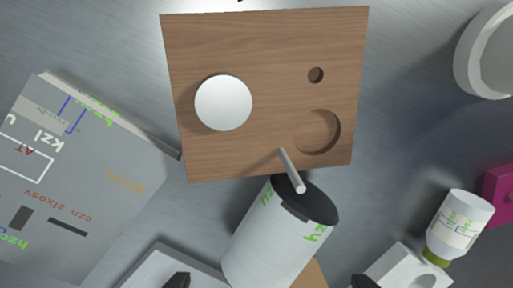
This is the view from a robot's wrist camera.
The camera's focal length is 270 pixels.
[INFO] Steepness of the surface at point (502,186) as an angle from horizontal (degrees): 0
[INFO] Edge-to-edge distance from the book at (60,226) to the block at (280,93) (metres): 0.006
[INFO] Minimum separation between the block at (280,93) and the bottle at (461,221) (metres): 0.159
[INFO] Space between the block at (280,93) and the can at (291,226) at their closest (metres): 0.008
